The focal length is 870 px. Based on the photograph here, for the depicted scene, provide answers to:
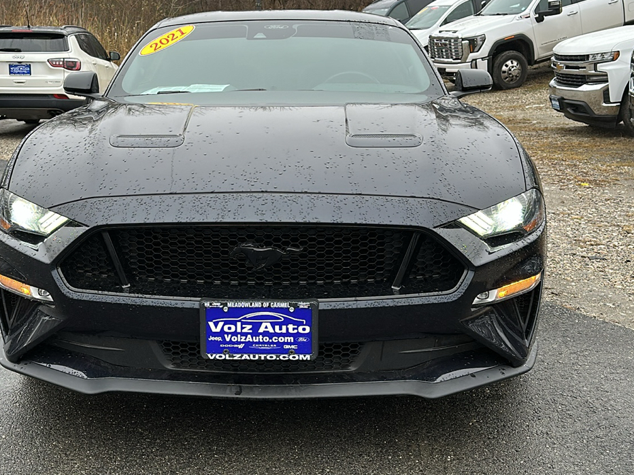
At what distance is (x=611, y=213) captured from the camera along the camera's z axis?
693 centimetres

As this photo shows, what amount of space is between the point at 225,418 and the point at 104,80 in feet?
38.1

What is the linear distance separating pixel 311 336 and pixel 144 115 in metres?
1.43

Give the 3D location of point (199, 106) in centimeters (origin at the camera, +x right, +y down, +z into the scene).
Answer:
(-51, -57, 373)

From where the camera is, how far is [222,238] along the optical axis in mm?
2683

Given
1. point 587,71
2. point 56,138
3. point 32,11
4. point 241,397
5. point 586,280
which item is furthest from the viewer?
point 32,11

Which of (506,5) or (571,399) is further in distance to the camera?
(506,5)

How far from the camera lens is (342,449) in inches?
116

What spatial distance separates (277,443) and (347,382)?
17.2 inches

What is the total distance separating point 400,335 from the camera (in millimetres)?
2702

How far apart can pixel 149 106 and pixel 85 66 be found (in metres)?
9.08

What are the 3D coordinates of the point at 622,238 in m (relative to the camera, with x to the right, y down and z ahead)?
(2.11, 0.00, 6.16)

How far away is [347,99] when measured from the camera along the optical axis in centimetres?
399

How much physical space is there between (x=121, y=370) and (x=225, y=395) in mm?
366

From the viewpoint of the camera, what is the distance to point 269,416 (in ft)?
10.5

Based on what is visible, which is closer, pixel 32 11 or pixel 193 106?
pixel 193 106

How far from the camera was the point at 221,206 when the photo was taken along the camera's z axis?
2.68m

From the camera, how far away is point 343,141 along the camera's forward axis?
10.4 ft

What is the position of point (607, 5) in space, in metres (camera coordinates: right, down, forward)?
(5.79, -4.66, 17.68)

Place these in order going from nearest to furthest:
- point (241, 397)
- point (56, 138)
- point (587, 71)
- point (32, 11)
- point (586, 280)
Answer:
point (241, 397) < point (56, 138) < point (586, 280) < point (587, 71) < point (32, 11)

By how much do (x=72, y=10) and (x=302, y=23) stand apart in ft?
63.5

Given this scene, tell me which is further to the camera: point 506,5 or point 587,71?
point 506,5

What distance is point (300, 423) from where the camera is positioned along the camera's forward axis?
3138mm
